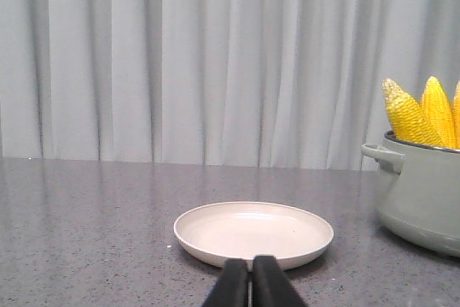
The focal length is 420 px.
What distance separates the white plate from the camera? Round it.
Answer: I'd say 22 inches.
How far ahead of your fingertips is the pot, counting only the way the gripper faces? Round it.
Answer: About 13 inches.
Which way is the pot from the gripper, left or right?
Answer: Looks like right.
